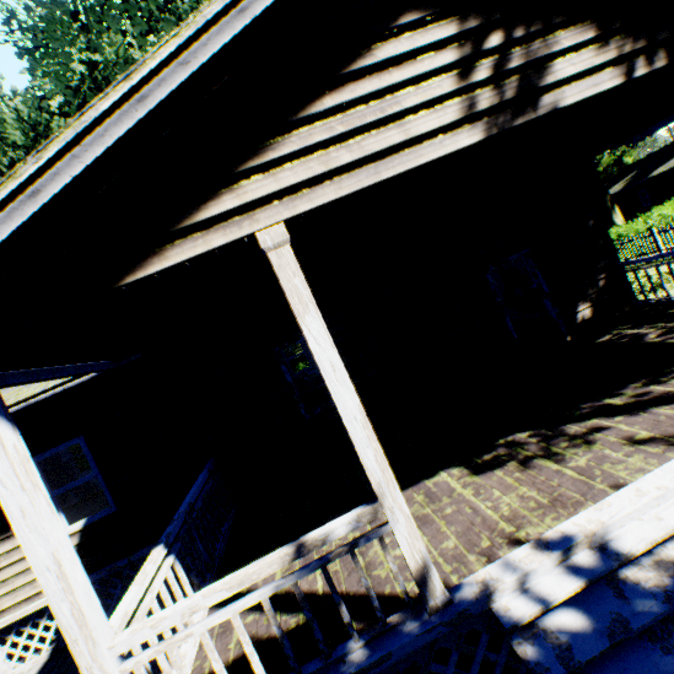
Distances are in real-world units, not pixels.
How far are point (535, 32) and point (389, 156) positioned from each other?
1.82 metres

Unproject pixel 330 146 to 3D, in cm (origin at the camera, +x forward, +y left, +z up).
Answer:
(321, 5, 158)

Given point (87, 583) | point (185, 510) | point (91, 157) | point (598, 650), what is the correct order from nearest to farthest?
point (91, 157)
point (598, 650)
point (87, 583)
point (185, 510)

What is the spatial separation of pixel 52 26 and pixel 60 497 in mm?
17299

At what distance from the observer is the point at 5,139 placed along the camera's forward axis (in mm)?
14241

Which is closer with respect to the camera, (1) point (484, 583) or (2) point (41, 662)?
(1) point (484, 583)

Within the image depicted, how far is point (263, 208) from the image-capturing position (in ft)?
10.3

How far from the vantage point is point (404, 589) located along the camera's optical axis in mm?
3335

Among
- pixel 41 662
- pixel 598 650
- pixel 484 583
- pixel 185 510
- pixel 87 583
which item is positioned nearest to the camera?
pixel 598 650

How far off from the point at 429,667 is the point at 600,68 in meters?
5.49

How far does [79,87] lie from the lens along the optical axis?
1483cm

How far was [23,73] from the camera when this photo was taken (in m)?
14.8

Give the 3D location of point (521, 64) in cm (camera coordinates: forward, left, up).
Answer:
(346, -164, 243)

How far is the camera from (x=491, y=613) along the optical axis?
3.44m

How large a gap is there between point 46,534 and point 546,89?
548 cm

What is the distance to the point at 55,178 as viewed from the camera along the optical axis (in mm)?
2444

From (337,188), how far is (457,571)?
11.9 feet

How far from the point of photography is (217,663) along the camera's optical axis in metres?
3.13

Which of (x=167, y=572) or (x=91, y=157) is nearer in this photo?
(x=91, y=157)

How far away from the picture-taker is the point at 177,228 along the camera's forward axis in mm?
3042

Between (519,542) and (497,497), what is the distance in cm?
80

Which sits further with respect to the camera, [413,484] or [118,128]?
[413,484]

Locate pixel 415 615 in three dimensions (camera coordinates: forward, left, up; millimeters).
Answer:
(3319, -650, -2304)
